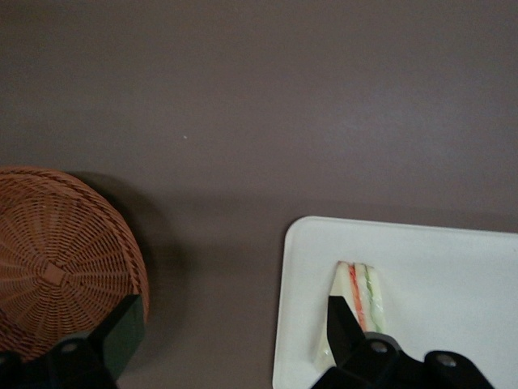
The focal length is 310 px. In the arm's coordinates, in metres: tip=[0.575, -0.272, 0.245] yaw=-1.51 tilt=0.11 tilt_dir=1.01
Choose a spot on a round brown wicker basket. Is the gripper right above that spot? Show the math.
Round brown wicker basket: at (70, 257)
Spot straight below the gripper: (267, 220)
Error right in the image ≈ -0.260 m
Error up in the image ≈ -0.047 m
Image right, in the arm's axes = (cos(yaw), sin(yaw)) = (cos(-1.51), sin(-1.51)) = (0.061, -0.998)
Image up, in the arm's axes = (-sin(yaw), cos(yaw)) = (0.998, 0.061)
Move = error right × image right + error up × image up = -0.260 × (0.061, -0.998) + (-0.047) × (0.998, 0.061) = (-0.063, 0.257) m
Target = tip + move = (0.575, -0.272) + (-0.063, 0.257) = (0.512, -0.015) m
Distance to move = √((-0.063)² + 0.257²) = 0.265 m
Lined up (within 0.02 m)? 0.265 ≥ 0.02, so no
